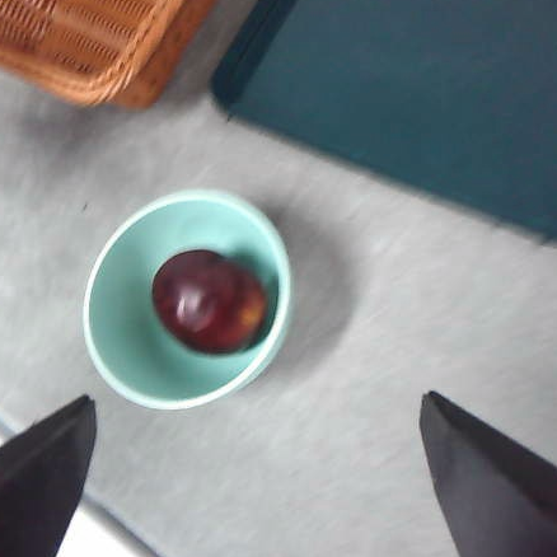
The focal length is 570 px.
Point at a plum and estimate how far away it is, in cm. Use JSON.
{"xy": [210, 300], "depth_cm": 30.0}
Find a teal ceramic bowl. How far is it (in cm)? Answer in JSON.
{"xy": [139, 357], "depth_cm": 34.1}
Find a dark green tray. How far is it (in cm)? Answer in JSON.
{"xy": [495, 90], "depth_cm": 33.8}
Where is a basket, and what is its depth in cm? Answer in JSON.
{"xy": [88, 37], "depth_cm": 45.8}
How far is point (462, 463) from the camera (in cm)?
10.1
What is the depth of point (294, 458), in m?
0.315
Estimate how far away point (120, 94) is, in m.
0.397
